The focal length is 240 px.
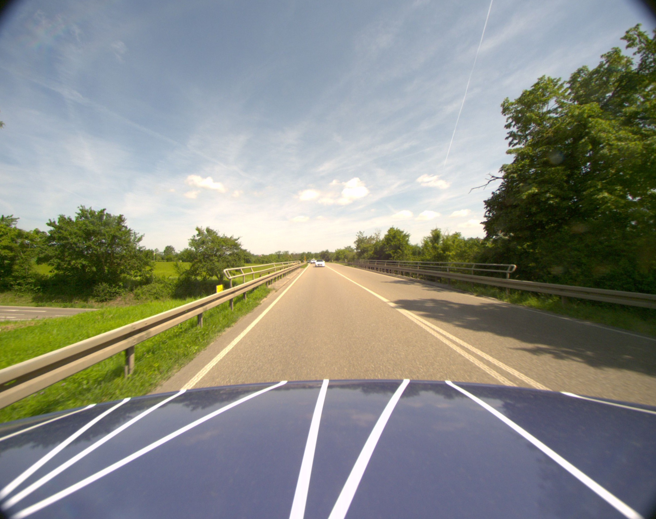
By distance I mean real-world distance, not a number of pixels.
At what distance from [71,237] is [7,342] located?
3127 centimetres

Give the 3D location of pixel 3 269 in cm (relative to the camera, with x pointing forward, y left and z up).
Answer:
(3070, 4220, -138)

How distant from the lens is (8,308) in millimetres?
26509

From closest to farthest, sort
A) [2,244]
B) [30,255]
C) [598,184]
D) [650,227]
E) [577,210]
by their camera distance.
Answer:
[650,227] → [598,184] → [577,210] → [2,244] → [30,255]

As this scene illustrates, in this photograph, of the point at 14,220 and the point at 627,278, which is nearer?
the point at 627,278

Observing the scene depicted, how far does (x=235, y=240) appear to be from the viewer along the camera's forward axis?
32193 millimetres

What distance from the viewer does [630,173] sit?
8433mm

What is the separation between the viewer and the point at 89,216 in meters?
30.9

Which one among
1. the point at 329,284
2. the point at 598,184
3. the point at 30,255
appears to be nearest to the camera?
the point at 598,184

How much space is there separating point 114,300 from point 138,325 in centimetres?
3327

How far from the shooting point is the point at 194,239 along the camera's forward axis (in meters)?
30.3

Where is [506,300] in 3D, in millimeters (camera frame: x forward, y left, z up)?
(9036, -6728, -1550)

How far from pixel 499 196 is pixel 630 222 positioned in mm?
5174

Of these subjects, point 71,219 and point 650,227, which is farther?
point 71,219

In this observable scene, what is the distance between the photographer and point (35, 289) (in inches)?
1214

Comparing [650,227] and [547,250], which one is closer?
[650,227]

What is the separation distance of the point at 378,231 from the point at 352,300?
1364 inches

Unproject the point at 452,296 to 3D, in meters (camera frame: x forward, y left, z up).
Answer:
(10.50, -5.46, -1.62)

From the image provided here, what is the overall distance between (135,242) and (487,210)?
4210 centimetres

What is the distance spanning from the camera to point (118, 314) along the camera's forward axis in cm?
887

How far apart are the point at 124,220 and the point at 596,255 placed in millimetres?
44565

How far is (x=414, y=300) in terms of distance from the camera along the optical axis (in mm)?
9088

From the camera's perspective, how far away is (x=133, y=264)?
31246 millimetres
